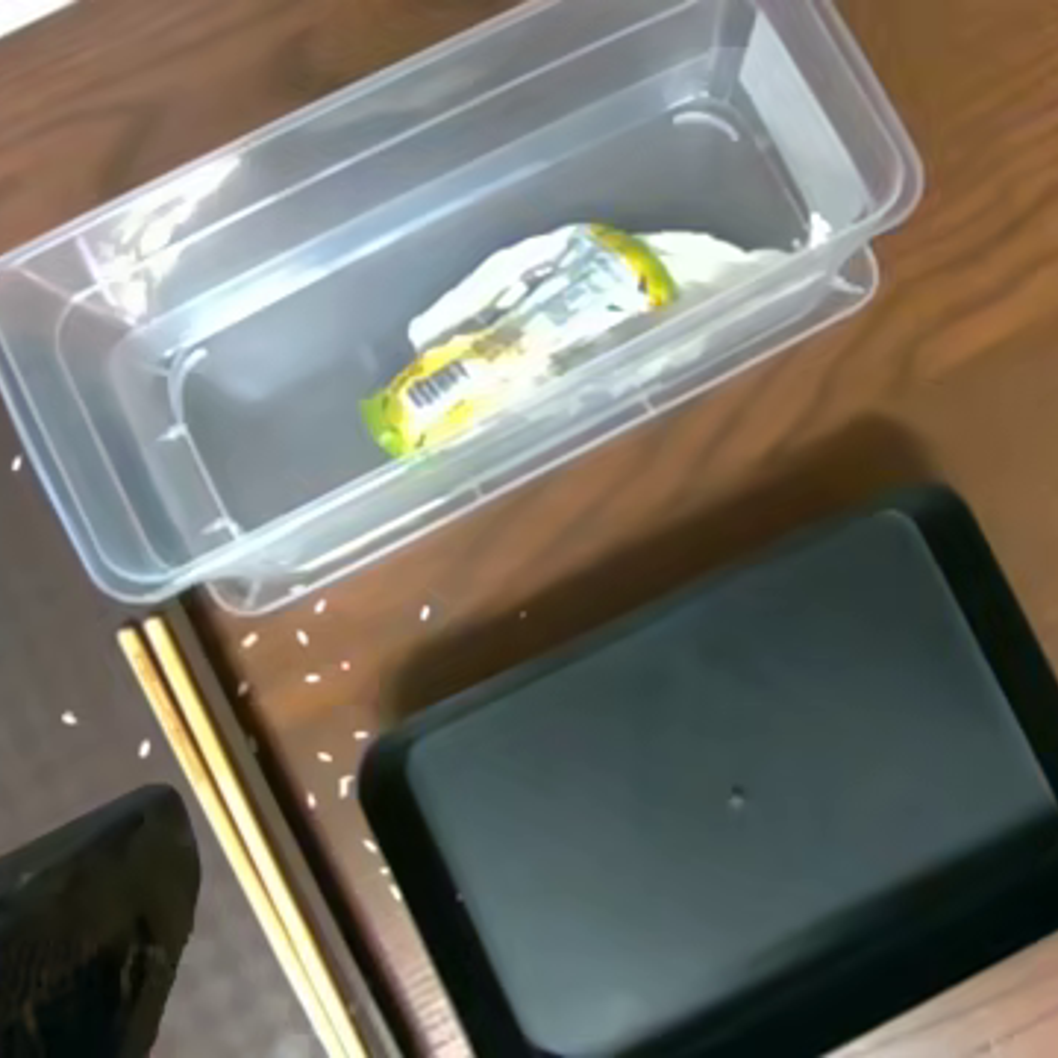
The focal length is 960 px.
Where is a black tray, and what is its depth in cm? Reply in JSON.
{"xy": [756, 812], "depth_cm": 40.6}
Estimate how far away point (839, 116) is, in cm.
35.9
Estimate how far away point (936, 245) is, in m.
0.438
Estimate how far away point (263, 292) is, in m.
0.418
